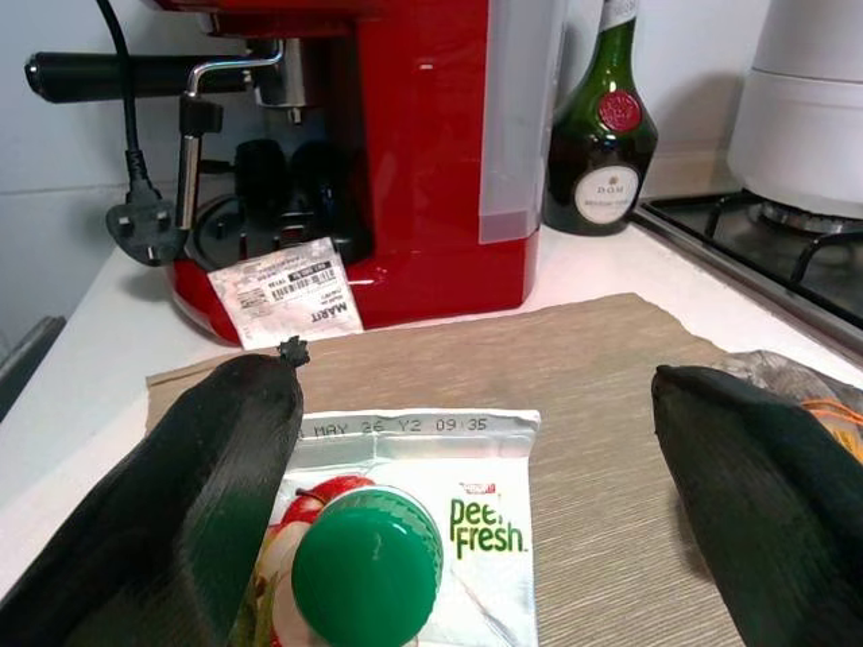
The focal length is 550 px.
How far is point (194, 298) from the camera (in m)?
0.344
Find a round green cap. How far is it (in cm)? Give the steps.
Location: (370, 558)
Opposite edges: (293, 566), (441, 566)
Size in pixels = 441 - 293 = 148 px
Actual size: about 2.7 cm
Distance = focal length * actual size / size in pixels = 550 * 2.7 / 148 = 10.0 cm
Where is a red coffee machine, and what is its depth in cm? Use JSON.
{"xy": [433, 90], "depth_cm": 30.2}
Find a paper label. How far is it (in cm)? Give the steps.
Location: (279, 295)
Opposite edges: (231, 318), (347, 282)
Size in pixels = sqrt((347 - 231)^2 + (318 - 282)^2) = 121 px
Actual size: about 7.2 cm
Distance = focal length * actual size / size in pixels = 550 * 7.2 / 121 = 32.7 cm
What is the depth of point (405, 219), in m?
0.338
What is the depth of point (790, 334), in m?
0.361
